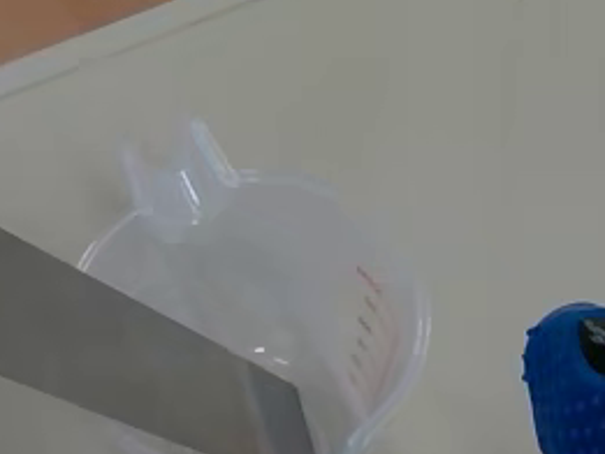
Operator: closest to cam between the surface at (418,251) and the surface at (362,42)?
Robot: surface at (418,251)
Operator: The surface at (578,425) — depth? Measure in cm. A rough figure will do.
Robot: 10
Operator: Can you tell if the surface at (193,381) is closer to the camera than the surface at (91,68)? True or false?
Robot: True
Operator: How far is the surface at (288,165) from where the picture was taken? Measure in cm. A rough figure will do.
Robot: 38
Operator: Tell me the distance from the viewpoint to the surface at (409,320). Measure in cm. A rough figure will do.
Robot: 25
